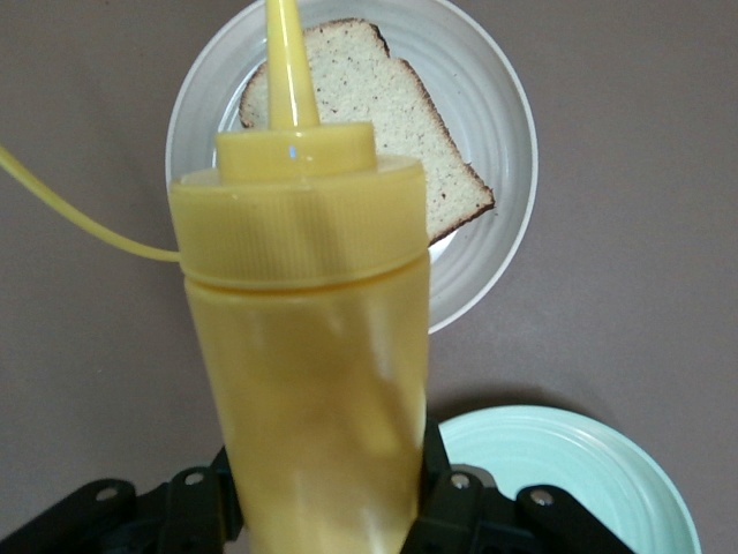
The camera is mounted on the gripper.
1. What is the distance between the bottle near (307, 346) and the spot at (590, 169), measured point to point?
That's roughly 23.7 centimeters.
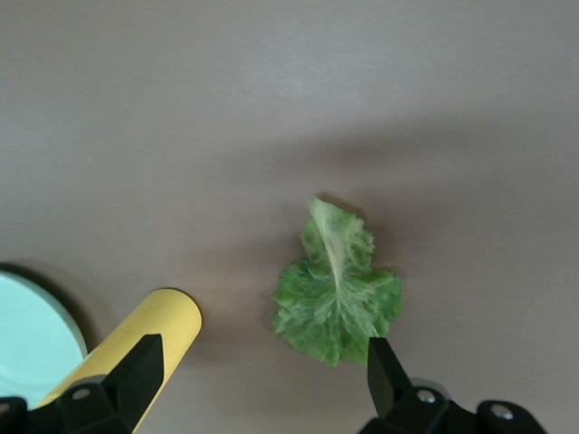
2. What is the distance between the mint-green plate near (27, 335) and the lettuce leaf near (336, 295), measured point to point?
That's roughly 35.4 centimeters.
